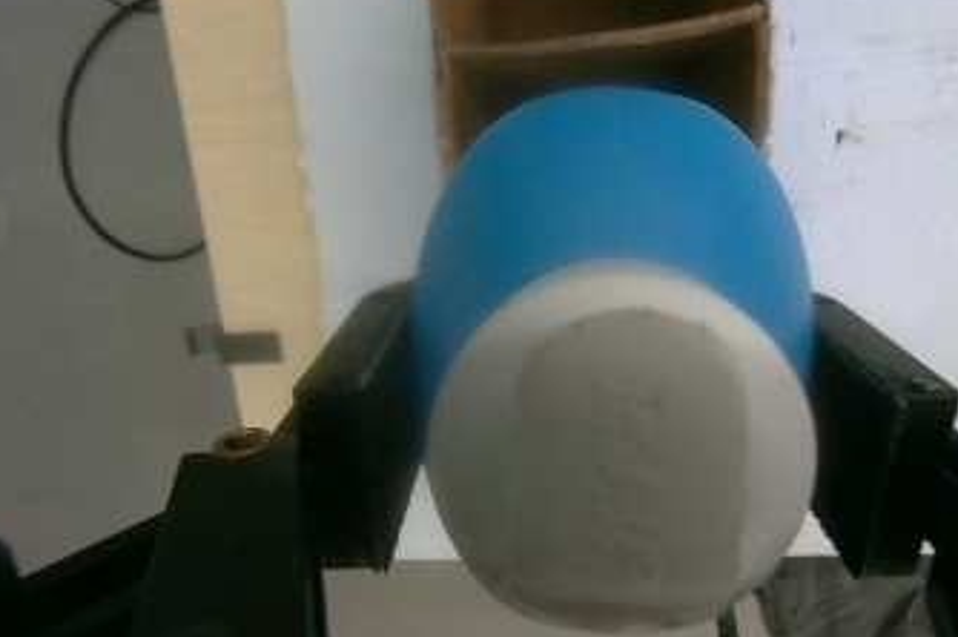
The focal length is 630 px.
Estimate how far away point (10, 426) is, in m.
1.159
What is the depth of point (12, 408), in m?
1.150
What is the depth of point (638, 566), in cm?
6.9
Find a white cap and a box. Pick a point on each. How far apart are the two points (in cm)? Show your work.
White cap: at (623, 446), depth ≈ 6.7 cm
Box: at (549, 24), depth ≈ 33.0 cm
Gap across the image ≈ 16.4 cm
Depth gap = 33.0 - 6.7 = 26.3 cm
Total distance = √(gap across the image² + depth gap²) = √(16.4² + 26.3²) = 31.0 cm
